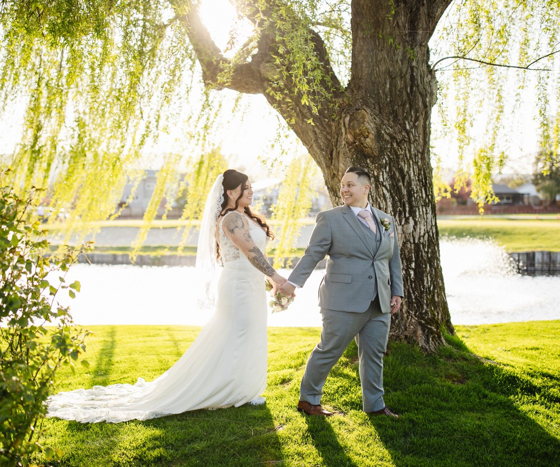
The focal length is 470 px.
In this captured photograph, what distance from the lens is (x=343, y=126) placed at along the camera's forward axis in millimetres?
4555

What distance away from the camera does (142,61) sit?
17.0 ft

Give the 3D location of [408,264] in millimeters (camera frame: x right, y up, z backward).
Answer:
(1259, -305, -4621)

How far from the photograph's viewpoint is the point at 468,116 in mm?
6520

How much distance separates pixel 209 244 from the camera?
423 cm

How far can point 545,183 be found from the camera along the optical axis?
42.1 m

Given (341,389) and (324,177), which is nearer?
(341,389)

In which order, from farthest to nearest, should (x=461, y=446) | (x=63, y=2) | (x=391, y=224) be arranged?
(x=63, y=2), (x=391, y=224), (x=461, y=446)

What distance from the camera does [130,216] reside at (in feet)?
163

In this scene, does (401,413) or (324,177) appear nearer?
(401,413)

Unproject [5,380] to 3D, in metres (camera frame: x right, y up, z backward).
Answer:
(-1.11, -0.60, -1.90)

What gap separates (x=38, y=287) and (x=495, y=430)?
314 centimetres

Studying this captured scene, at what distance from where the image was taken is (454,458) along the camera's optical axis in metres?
3.01

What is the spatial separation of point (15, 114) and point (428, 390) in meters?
5.22

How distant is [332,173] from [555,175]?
1657 inches

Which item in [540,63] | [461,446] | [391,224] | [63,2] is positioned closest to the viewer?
[461,446]

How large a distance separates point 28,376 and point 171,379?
1990 millimetres

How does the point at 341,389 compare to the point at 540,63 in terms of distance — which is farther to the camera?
the point at 540,63

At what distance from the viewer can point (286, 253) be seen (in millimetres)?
8312

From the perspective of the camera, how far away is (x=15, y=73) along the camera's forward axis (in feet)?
16.0

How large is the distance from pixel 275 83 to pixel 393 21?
1.30m

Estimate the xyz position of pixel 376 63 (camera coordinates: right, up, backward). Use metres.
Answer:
(0.95, 1.67, -4.64)

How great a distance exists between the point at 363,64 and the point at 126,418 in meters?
3.87
